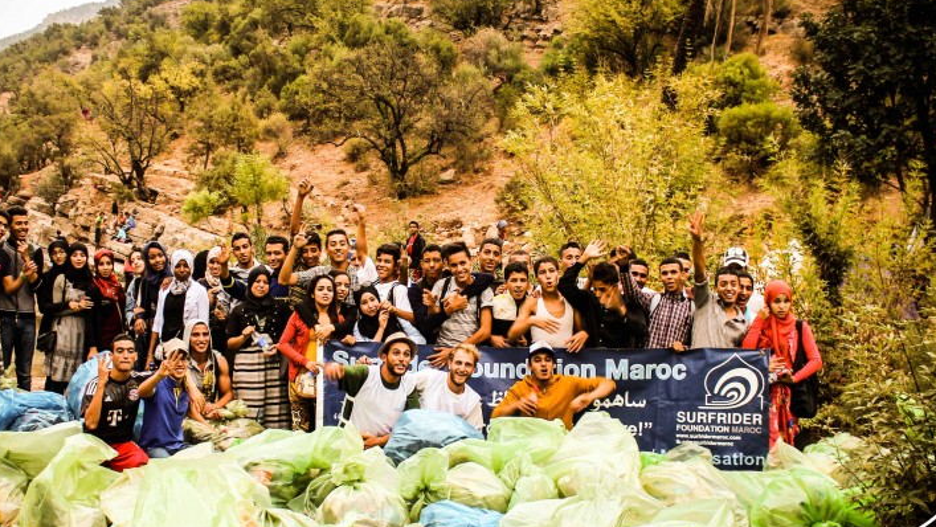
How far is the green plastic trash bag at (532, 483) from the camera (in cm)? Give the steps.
Endpoints: (518, 452), (533, 501)
Actual size ≈ 24.1 cm
Size in pixels = √((533 − 518)² + (501 − 452)²) = 51 px
Focal length ≈ 730 px
Depth = focal length × actual size ÷ size in pixels = 730 × 24.1 ÷ 51 = 345.0 cm
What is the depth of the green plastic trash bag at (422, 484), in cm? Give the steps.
Endpoints: (416, 452), (416, 521)
Actual size ≈ 32.8 cm
Size in pixels = 521 − 452 = 69 px
Depth = focal length × actual size ÷ size in pixels = 730 × 32.8 ÷ 69 = 347.0 cm
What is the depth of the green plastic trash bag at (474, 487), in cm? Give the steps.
Endpoints: (445, 478), (510, 492)
Actual size ≈ 31.4 cm
Size in pixels = √((510 − 445)² + (492 − 478)²) = 66 px
Depth = focal length × actual size ÷ size in pixels = 730 × 31.4 ÷ 66 = 347.3 cm
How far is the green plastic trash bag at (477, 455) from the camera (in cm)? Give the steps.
Endpoints: (444, 447), (512, 456)
Actual size ≈ 35.9 cm
Size in pixels = √((512 − 444)² + (456 − 447)²) = 69 px
Depth = focal length × actual size ÷ size in pixels = 730 × 35.9 ÷ 69 = 379.8 cm
